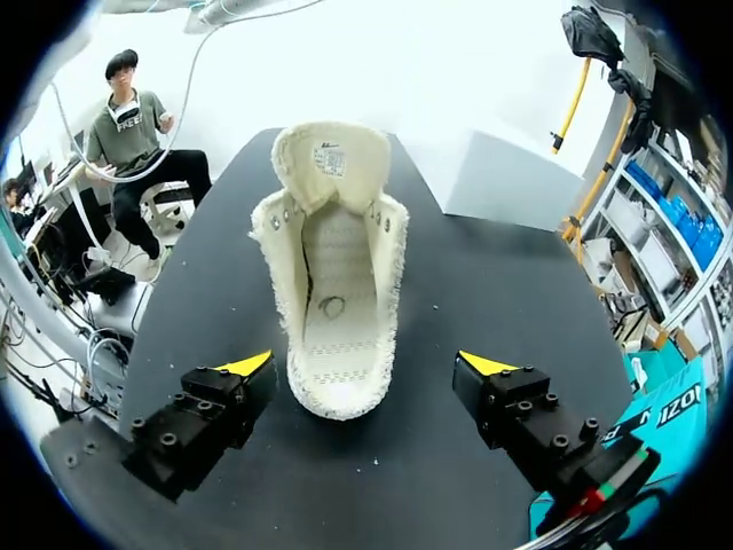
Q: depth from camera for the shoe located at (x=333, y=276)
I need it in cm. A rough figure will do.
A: 23 centimeters
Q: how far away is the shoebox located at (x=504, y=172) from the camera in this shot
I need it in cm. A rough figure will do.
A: 29 centimeters
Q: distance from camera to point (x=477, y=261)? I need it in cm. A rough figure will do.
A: 29 centimeters
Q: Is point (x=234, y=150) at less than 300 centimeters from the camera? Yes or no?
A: Yes
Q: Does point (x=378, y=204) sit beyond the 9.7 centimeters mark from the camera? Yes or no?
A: Yes
